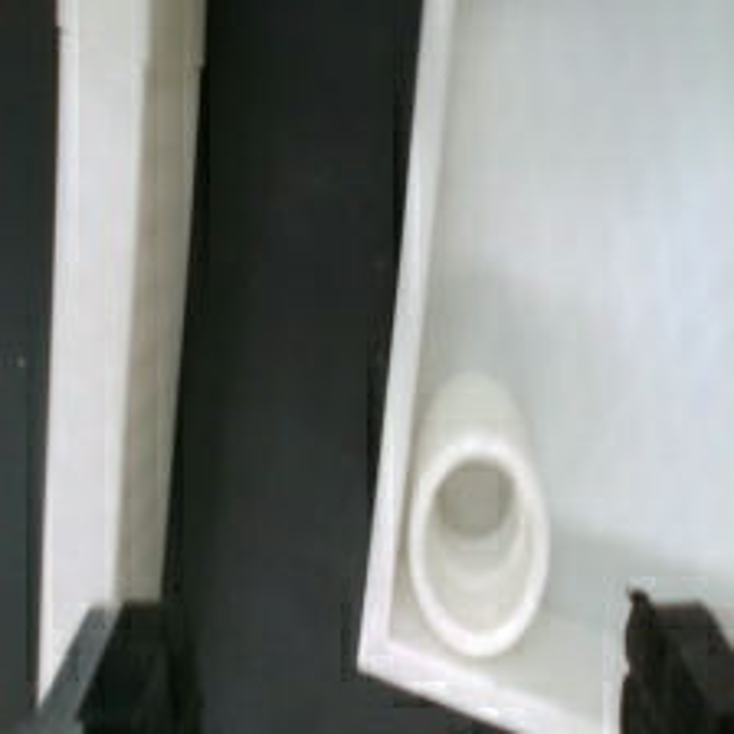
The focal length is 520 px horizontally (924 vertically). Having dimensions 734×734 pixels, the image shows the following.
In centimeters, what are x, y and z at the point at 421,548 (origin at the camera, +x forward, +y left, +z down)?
(12.6, -1.2, 2.6)

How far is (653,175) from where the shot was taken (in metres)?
0.131

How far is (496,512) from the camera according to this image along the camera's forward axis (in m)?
0.148

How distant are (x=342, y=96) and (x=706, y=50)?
0.297ft

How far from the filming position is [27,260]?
0.161 m

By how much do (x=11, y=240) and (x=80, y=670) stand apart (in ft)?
0.408

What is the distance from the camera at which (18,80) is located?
0.500ft

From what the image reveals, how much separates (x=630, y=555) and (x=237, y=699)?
127mm

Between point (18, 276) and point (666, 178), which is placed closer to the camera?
point (666, 178)

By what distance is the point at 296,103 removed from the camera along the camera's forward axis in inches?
5.63

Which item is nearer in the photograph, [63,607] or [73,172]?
[73,172]

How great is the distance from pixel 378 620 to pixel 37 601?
0.424 feet

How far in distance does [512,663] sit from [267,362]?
84mm

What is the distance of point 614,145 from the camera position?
13.1 cm

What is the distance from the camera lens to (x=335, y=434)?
0.157 m

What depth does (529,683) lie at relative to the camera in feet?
0.430

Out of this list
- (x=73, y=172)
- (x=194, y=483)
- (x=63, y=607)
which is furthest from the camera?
(x=194, y=483)

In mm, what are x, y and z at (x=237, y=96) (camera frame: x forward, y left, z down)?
(145, 38, -42)

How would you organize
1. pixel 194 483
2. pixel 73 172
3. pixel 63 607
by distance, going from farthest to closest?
1. pixel 194 483
2. pixel 63 607
3. pixel 73 172

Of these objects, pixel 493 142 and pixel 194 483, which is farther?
pixel 194 483

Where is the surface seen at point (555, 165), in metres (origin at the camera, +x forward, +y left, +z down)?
(0.134, -0.047, -0.028)

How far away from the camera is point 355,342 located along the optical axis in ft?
0.496

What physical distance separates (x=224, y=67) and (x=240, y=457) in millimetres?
65
